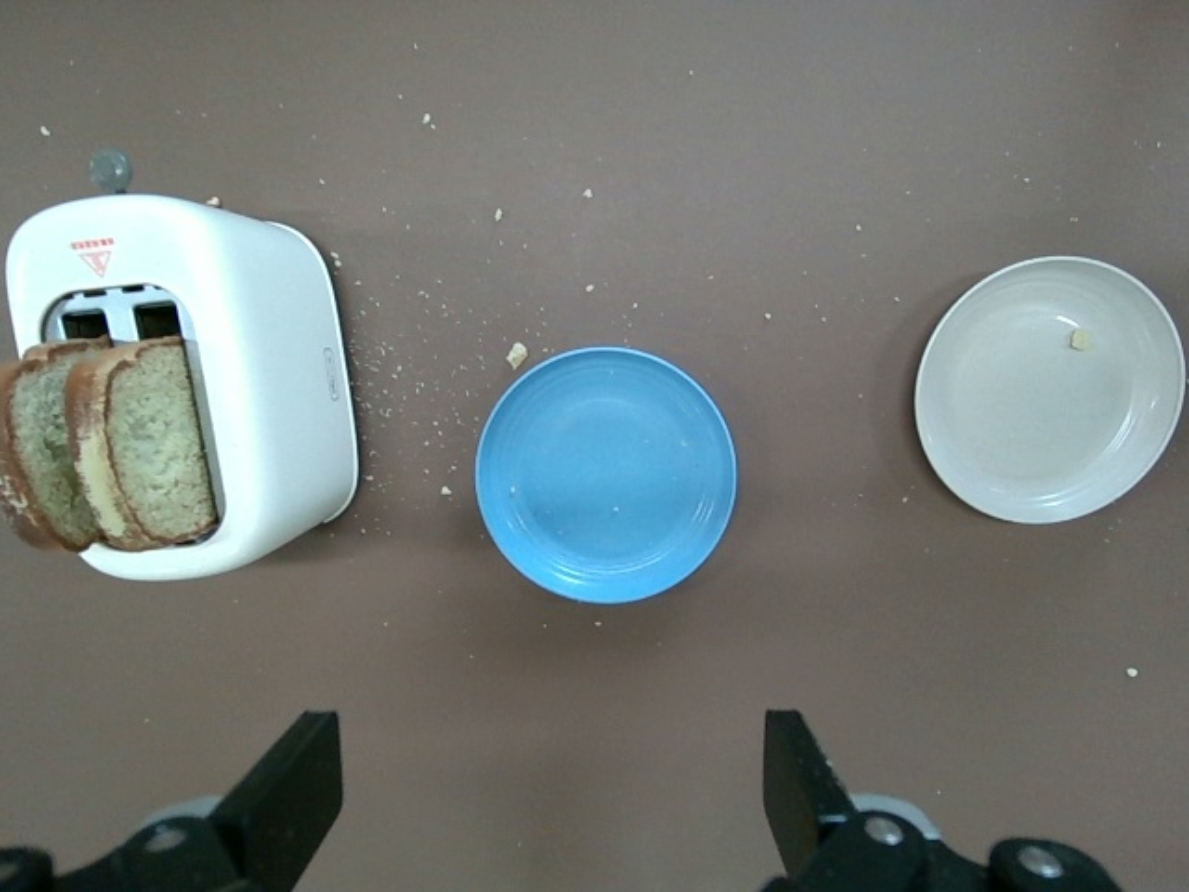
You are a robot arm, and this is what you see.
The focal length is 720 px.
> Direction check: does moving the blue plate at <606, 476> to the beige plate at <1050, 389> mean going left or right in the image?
right
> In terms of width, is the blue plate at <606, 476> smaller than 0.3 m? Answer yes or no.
yes
